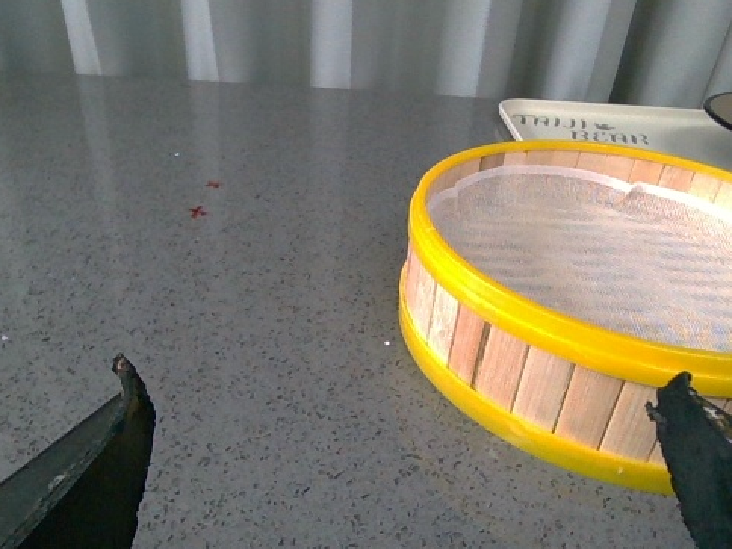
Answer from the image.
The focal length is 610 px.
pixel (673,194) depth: 38.8 centimetres
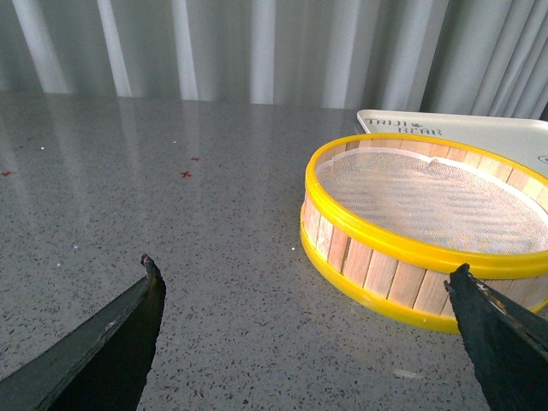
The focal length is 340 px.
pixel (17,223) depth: 32.9 centimetres
